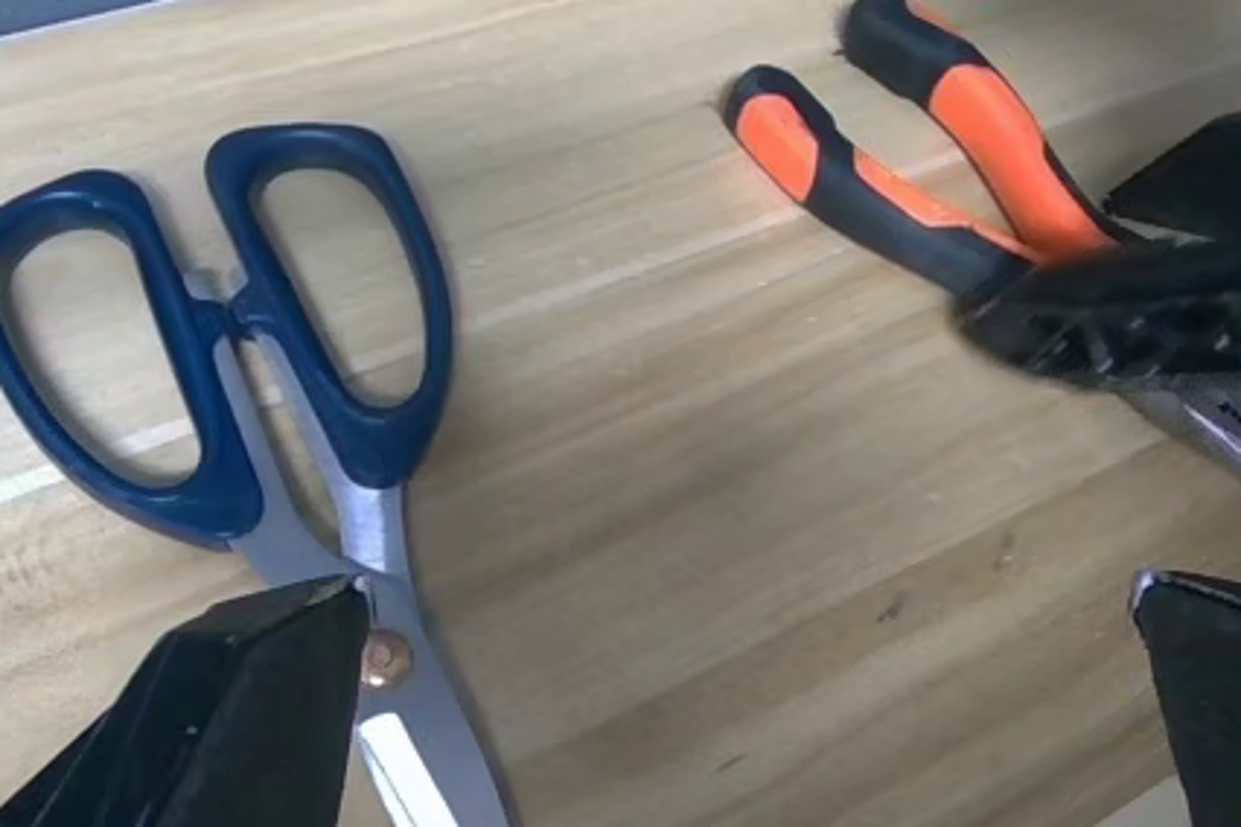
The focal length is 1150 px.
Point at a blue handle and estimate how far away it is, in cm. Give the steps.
Location: (377, 438)
Opposite edges: (239, 322), (446, 284)
Apparent span = √((446 − 239)² + (322 − 284)²) = 210 px
Physical span ≈ 3.9 cm
Distance = focal length × physical span ÷ apparent span = 1150 × 3.9 ÷ 210 = 21.4 cm
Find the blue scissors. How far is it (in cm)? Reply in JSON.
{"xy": [426, 764], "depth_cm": 18.4}
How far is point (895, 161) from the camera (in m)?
0.261
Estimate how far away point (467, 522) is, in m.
0.206
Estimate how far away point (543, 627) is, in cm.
20.1
